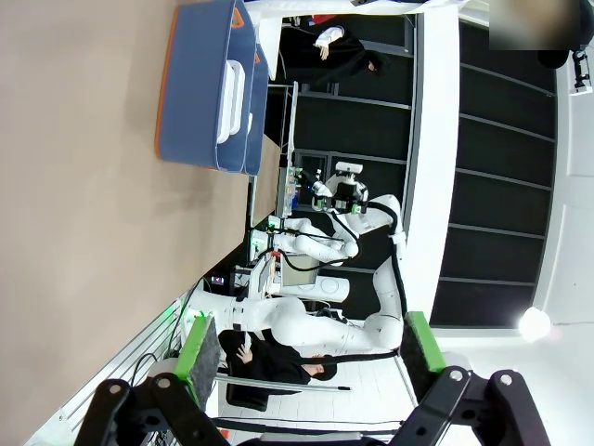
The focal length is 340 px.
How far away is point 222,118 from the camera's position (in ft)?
1.599

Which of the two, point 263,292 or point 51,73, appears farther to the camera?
point 263,292

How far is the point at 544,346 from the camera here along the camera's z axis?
3566mm

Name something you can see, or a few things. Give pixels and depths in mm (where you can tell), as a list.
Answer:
- basket [195,102]: 426 mm
- clock [230,100]

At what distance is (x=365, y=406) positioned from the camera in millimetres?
2942

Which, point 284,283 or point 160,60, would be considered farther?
point 284,283

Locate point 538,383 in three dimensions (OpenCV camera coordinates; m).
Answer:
(2.824, 1.808, 2.896)

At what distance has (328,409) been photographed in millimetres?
2898

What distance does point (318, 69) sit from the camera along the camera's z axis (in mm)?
2587

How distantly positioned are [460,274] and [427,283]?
506 millimetres

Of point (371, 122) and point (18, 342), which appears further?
point (371, 122)

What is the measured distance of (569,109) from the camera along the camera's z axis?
3385 mm

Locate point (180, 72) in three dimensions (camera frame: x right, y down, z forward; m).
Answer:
(-0.164, -0.219, 0.423)

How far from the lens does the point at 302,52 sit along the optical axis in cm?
256.0

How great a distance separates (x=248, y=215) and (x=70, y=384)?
1633 mm

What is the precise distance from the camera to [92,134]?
0.953 feet

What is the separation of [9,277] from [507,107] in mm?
5033

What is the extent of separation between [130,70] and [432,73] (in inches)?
170.65
